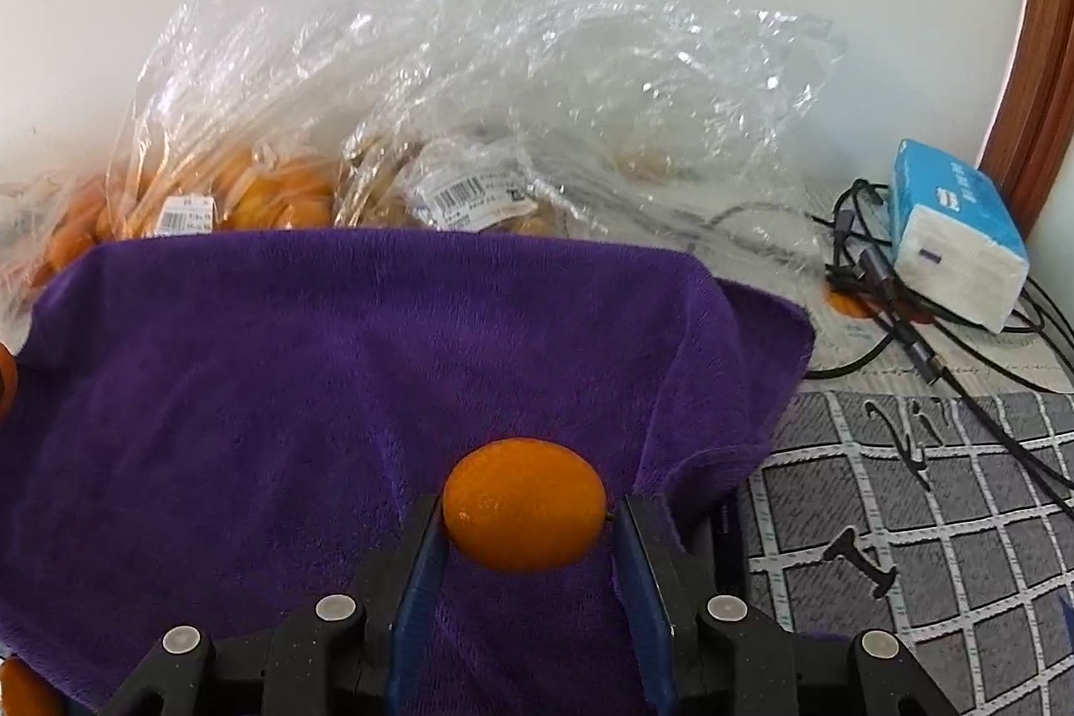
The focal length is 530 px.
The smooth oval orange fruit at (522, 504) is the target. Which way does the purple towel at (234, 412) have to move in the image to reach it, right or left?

right

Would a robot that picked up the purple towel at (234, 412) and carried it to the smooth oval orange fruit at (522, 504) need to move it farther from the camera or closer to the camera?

closer

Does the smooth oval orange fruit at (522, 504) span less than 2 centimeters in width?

nope

